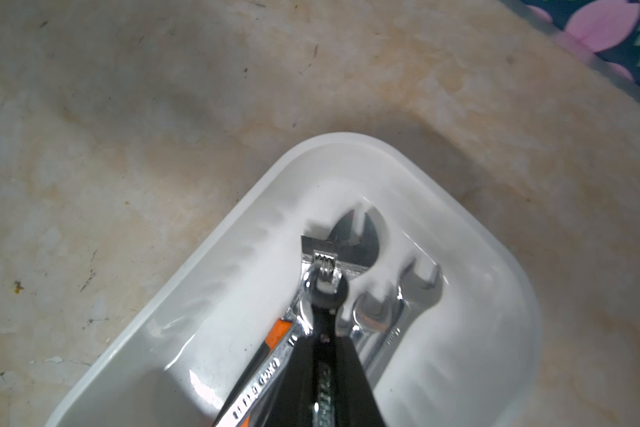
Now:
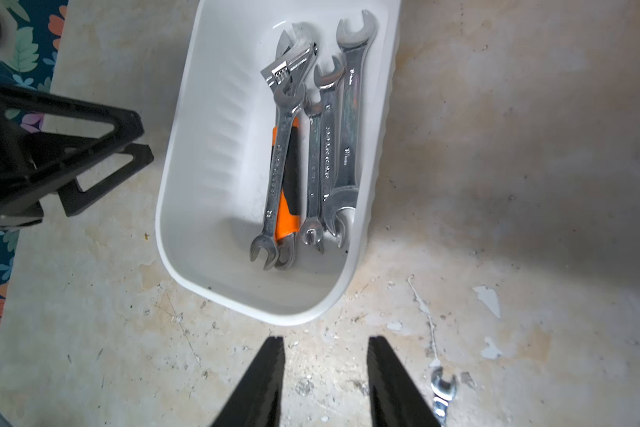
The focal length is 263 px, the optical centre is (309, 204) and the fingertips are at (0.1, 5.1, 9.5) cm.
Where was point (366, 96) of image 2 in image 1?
[391, 366]
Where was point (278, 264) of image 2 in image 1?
out of view
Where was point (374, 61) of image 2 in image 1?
[416, 332]
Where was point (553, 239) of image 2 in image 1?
out of view
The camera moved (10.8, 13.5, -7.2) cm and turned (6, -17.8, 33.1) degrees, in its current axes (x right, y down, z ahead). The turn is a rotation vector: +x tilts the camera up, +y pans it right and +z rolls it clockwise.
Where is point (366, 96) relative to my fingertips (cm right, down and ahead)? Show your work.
Same point in image 1: (391, 366)
Lens distortion: small
Corrected for the turn = (391, 366) rotated by (-6, 17.8, -33.1) degrees = (618, 327)
Shift in x = 618 − 366 = 252 px
Pixels from centre = 618 − 309 = 309 px
Depth = (focal length × move right − pixels from centre × move ahead) / shift = (263 × 10.8 − 309 × (-7.2)) / 252 = (2840.4 − (-2224.8)) / 252 = 5065.2 / 252 = 20.1 cm
Right of the camera ≈ 4.3 cm
Down from the camera ≈ -7.7 cm
From the fingertips = (right, down, depth) − fingertips = (4.3, -7.7, 20.1) − (0.1, 5.1, 9.5) = (4.2, -12.8, 10.6) cm
If I closed now, would that point be between the fingertips? no
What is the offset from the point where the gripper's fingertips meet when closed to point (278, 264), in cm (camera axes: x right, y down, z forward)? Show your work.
Same point in image 1: out of view, so can't triangulate
Depth ≈ 21.6 cm
Right of the camera ≈ -2.5 cm
Down from the camera ≈ 4.6 cm
From the fingertips = (right, down, depth) − fingertips = (-2.5, 4.6, 21.6) − (0.1, 5.1, 9.5) = (-2.6, -0.5, 12.1) cm
If I closed now, would that point be between the fingertips? no
